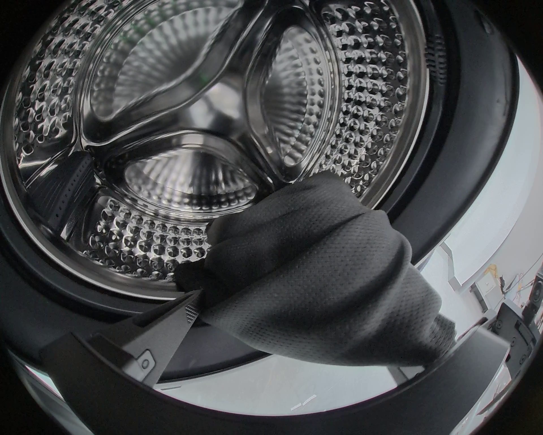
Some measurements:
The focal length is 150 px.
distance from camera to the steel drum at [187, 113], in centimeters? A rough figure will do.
17 cm
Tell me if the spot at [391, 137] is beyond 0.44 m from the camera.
no
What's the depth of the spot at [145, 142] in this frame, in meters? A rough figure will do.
0.18 m
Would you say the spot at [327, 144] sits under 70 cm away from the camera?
yes
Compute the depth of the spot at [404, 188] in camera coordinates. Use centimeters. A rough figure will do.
22 cm
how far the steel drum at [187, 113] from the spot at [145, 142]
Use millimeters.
88 mm
